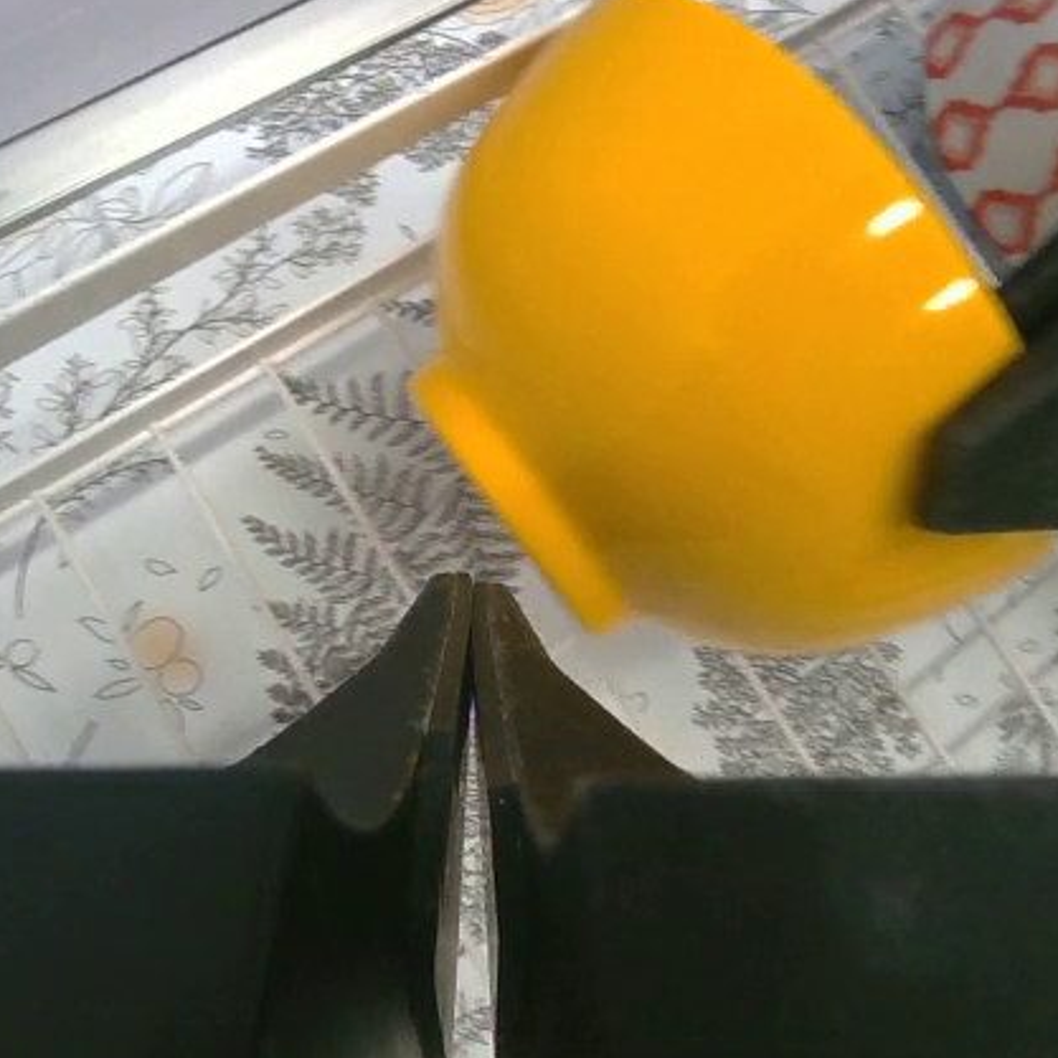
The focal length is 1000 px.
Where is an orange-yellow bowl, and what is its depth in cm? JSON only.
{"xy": [716, 320], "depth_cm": 11.4}
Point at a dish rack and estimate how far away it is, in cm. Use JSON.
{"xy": [148, 587], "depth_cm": 23.7}
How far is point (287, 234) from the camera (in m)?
0.260
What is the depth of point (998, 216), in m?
0.233
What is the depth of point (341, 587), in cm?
24.4
